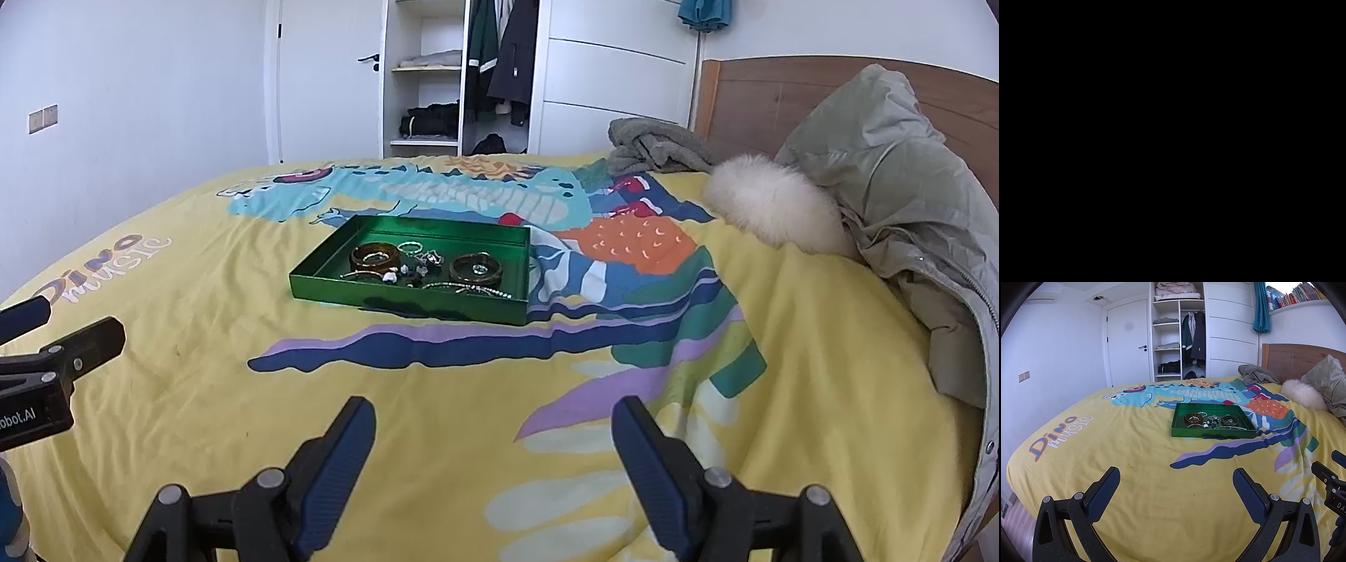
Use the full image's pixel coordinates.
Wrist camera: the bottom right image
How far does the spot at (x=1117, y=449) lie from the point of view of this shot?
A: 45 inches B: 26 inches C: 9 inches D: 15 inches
D: 15 inches
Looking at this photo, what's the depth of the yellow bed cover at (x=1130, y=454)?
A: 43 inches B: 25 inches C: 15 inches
C: 15 inches
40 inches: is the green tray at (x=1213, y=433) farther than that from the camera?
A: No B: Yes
A: No
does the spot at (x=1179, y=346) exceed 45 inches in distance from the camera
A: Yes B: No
A: Yes
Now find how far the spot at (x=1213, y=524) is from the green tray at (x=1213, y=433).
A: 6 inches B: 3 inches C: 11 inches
C: 11 inches
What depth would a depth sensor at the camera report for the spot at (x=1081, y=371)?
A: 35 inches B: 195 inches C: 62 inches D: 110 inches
C: 62 inches
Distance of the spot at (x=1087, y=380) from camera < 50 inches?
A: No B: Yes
A: No
